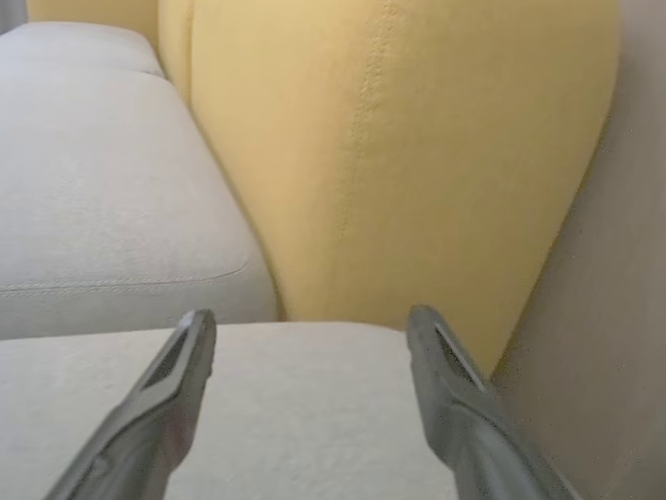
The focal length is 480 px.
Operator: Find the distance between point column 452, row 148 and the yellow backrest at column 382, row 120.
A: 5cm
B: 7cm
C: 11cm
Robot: B
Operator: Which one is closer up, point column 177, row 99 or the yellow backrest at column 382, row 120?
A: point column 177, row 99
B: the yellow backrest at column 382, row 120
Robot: B
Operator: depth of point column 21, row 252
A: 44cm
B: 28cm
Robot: A
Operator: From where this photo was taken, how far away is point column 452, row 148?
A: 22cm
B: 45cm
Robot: B
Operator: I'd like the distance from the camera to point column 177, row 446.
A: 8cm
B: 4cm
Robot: A
